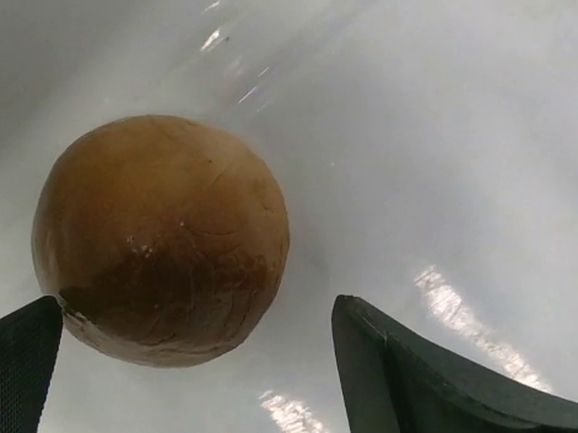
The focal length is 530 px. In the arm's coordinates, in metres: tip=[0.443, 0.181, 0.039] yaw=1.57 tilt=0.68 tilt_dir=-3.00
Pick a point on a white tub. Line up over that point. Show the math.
White tub: at (475, 87)
Where the gripper would land: (196, 306)
Offset right in the picture ≈ 0.077 m
Offset up in the picture ≈ 0.060 m
Picture right, in the arm's axes = (cos(yaw), sin(yaw)) = (cos(1.57), sin(1.57)) = (0.001, 1.000)
Picture up, in the arm's axes = (-sin(yaw), cos(yaw)) = (-1.000, 0.001)
Move = offset right × picture right + offset up × picture up = 0.077 × (0.001, 1.000) + 0.060 × (-1.000, 0.001) = (-0.060, 0.077) m
Target = tip + move = (0.443, 0.181) + (-0.060, 0.077) = (0.383, 0.258) m
Length of the move = √((-0.060)² + 0.077²) = 0.098 m
Already lined up (within 0.02 m)? 0.098 ≥ 0.02, so no
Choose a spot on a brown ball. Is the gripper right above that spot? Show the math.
Brown ball: at (161, 222)
Where the gripper would land: (196, 306)
Offset right in the picture ≈ -0.005 m
Offset up in the picture ≈ 0.027 m
Picture right, in the arm's axes = (cos(yaw), sin(yaw)) = (cos(1.57), sin(1.57)) = (0.001, 1.000)
Picture up, in the arm's axes = (-sin(yaw), cos(yaw)) = (-1.000, 0.001)
Move = offset right × picture right + offset up × picture up = -0.005 × (0.001, 1.000) + 0.027 × (-1.000, 0.001) = (-0.027, -0.005) m
Target = tip + move = (0.443, 0.181) + (-0.027, -0.005) = (0.416, 0.176) m
Length of the move = √((-0.027)² + (-0.005)²) = 0.027 m
Lined up (within 0.02 m)? 0.027 ≥ 0.02, so no
